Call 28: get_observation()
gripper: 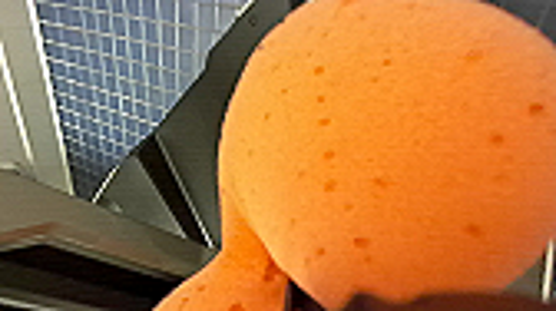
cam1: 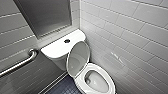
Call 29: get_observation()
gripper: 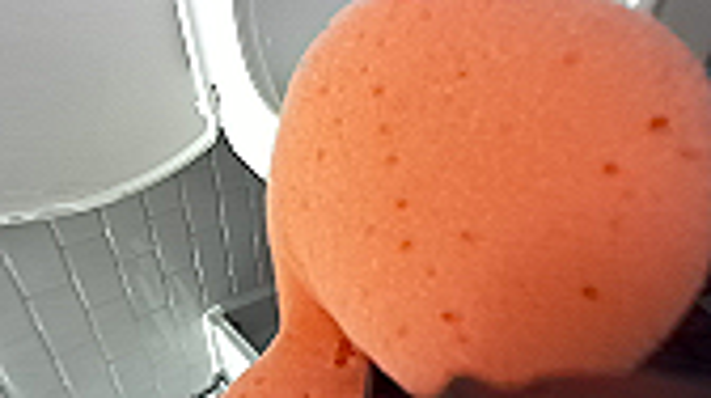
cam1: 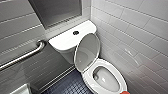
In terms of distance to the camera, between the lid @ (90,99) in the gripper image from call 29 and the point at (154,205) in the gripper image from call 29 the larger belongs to the point at (154,205) in the gripper image from call 29.
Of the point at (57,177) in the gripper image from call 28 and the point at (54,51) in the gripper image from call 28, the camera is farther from the point at (57,177) in the gripper image from call 28.
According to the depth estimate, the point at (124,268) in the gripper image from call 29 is 77 centimetres from the camera.
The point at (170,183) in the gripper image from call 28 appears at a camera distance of 46 centimetres.
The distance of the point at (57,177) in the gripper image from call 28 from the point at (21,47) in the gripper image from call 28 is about 45 centimetres.
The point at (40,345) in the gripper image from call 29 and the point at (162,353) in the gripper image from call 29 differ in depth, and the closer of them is the point at (40,345) in the gripper image from call 29.
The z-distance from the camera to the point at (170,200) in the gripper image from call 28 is 45 centimetres.
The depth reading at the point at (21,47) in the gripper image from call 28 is 85 centimetres.
